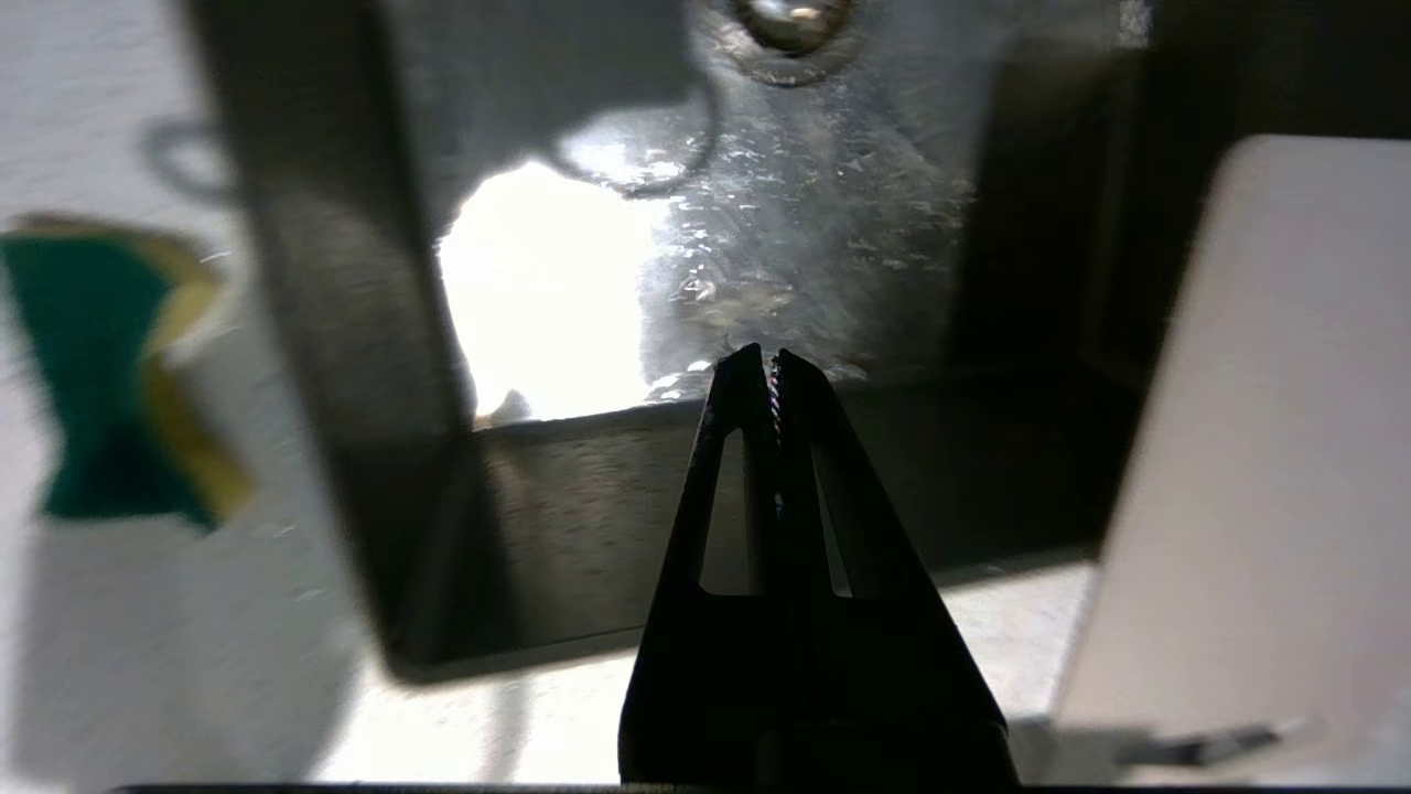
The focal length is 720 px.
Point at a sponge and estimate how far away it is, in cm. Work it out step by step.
Position in the image: (115, 288)
Edge pixels: (101, 225), (148, 512)
Size in pixels = √((148 − 101)² + (512 − 225)²) = 291 px
Real size ≈ 8.9 cm
Distance from the camera = focal length × real size / size in pixels = 720 × 8.9 / 291 = 22.0 cm
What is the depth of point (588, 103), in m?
0.429
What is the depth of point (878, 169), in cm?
46.7
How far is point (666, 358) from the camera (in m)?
0.485
